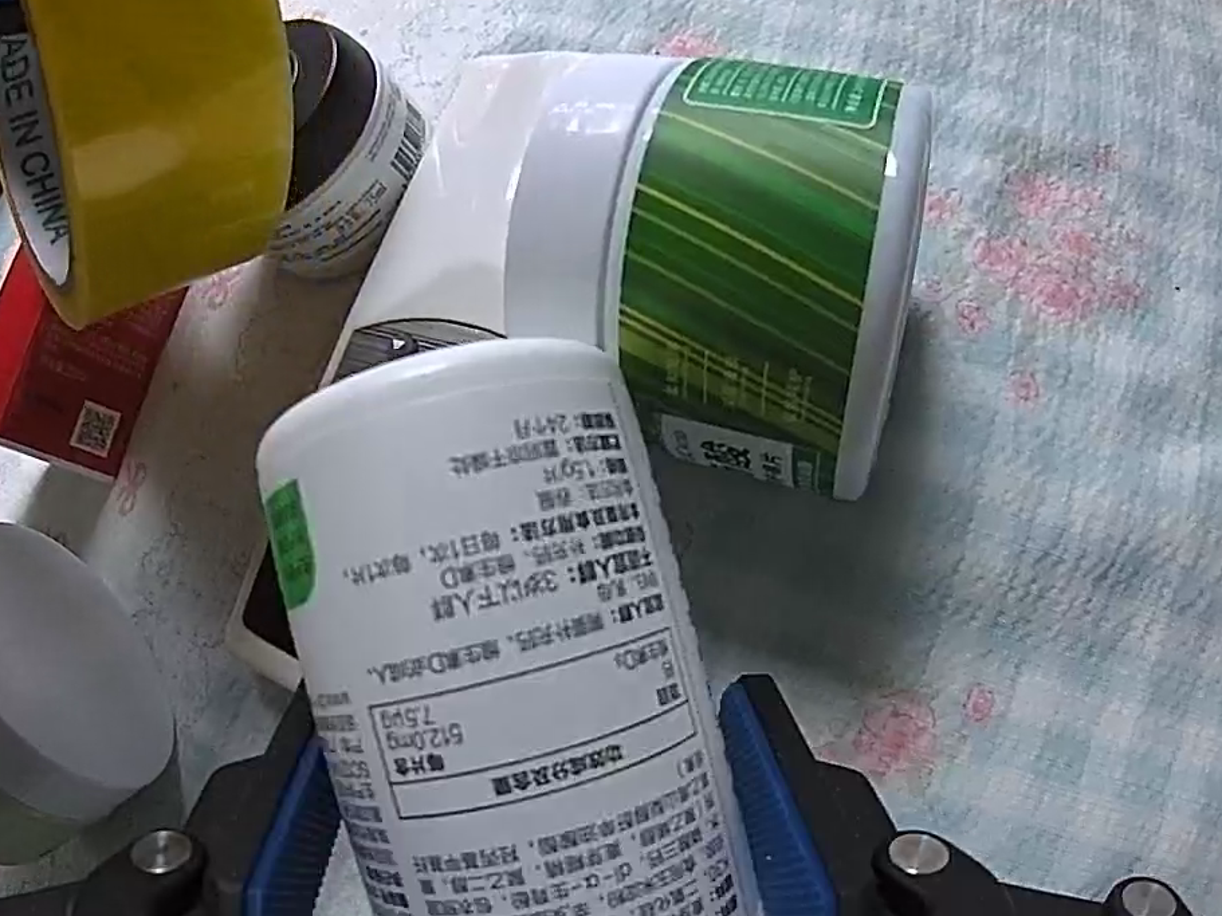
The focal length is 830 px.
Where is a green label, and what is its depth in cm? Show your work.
Pixel: (282, 507)
Edge pixels: (278, 487), (304, 603)
Apparent span = sqrt((304 - 278)**2 + (603 - 487)**2) = 119 px
Actual span ~ 1.4 cm
Depth = focal length * actual span / apparent span = 830 * 1.4 / 119 = 9.8 cm
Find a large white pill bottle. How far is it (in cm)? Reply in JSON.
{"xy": [462, 507], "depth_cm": 8.4}
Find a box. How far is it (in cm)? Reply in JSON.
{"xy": [59, 393], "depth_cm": 18.8}
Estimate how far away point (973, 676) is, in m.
0.129
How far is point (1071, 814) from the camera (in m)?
0.114
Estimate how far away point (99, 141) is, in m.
0.106
